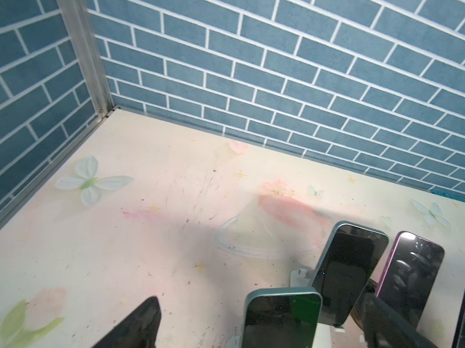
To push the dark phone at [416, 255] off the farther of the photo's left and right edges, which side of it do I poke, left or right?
Right
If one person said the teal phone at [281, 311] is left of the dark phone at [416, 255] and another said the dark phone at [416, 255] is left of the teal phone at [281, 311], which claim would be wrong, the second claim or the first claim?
The second claim
